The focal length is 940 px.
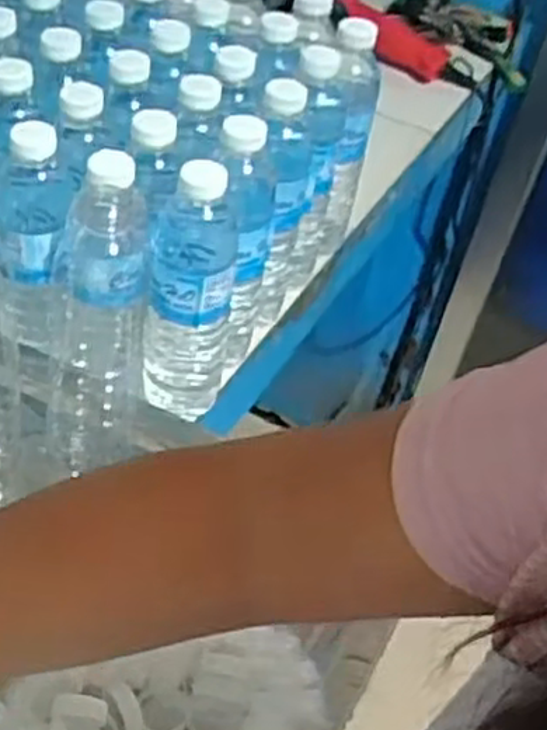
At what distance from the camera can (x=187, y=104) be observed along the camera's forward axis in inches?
28.18

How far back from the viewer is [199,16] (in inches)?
31.82

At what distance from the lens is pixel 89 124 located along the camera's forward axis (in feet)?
2.276

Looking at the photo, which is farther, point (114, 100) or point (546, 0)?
point (546, 0)

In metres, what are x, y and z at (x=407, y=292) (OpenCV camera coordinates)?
(0.212, -0.110, 1.638)

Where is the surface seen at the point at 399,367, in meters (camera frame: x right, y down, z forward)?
(0.214, 0.013, 1.737)

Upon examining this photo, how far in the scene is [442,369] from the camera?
175.6cm

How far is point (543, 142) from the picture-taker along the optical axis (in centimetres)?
145.1

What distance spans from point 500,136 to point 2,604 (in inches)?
45.50

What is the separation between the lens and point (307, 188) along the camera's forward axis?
2.558 ft

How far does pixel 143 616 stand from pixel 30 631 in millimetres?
48

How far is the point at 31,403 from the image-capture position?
2.240ft

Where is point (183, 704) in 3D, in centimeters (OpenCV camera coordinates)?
(-5.2, 19.5, 51.8)

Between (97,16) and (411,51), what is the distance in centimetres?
51.8

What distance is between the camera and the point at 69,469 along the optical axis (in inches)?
25.25

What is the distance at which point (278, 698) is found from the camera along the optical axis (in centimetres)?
50.8

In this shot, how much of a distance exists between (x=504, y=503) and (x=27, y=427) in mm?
437

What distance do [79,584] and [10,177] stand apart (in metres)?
0.384

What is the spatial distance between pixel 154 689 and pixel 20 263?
32.2cm
